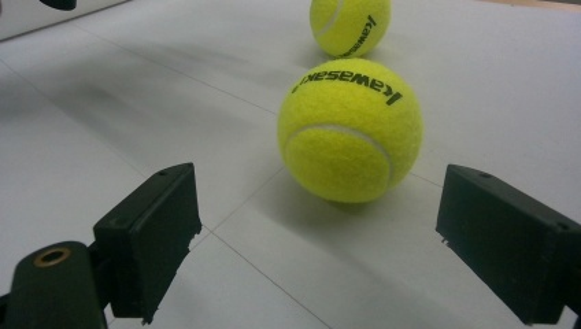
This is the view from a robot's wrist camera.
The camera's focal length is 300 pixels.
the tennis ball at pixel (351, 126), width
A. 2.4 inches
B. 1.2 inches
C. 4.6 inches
A
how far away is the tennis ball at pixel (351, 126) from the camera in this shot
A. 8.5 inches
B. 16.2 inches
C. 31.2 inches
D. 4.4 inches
D
